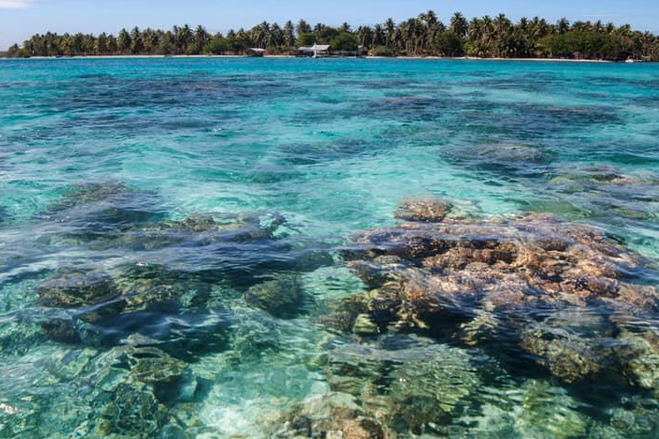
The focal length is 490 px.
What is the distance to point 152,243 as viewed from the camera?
743 cm

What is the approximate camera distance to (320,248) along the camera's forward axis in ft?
24.2

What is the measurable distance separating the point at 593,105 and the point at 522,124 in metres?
10.9

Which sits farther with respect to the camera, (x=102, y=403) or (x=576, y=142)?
(x=576, y=142)

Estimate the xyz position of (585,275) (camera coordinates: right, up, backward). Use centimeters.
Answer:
(319, -69, -612)

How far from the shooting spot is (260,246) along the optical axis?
742 centimetres

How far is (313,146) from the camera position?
50.8 ft

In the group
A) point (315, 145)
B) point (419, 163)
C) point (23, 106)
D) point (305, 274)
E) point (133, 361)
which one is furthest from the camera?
point (23, 106)

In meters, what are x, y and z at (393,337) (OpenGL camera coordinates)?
(0.66, -1.19, -5.10)

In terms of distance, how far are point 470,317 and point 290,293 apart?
2101 millimetres

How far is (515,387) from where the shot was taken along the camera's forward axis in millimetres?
4385

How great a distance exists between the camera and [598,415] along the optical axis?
4.06 meters

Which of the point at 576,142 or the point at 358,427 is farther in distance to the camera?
the point at 576,142

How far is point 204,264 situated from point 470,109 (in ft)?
71.3

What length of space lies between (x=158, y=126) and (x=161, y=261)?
1389 cm

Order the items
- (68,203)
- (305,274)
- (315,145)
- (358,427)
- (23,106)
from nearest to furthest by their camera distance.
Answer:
(358,427)
(305,274)
(68,203)
(315,145)
(23,106)

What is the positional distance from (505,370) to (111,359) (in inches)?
143

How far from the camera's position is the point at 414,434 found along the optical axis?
3836 millimetres

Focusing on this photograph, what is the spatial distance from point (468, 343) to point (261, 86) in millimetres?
38246

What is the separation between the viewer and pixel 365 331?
525 centimetres

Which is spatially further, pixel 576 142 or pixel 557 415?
pixel 576 142

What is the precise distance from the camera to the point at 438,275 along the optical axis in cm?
623

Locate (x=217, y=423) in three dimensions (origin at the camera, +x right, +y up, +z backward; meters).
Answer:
(-0.88, -1.60, -4.07)
